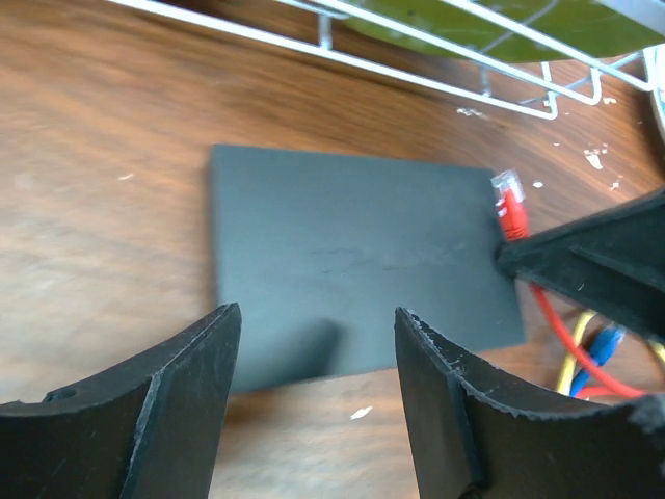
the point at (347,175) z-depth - 19 cm.
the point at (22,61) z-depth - 17 cm.
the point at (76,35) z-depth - 18 cm.
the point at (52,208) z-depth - 16 cm.
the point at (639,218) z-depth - 17 cm.
